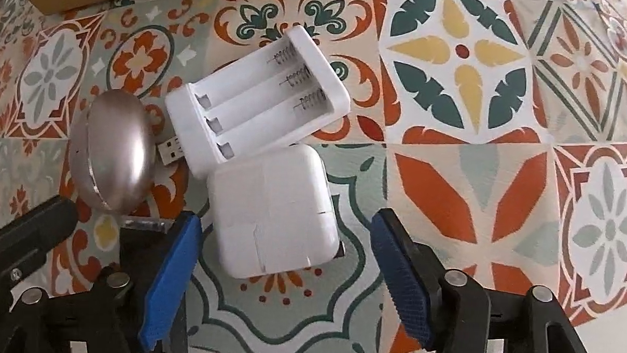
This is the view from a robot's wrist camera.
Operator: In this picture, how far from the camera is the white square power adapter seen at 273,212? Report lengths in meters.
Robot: 0.107
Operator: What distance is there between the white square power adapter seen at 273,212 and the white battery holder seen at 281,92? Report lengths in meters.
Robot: 0.058
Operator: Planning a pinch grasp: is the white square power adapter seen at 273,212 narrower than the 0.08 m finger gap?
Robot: Yes.
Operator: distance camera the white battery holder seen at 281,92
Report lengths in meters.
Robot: 0.144
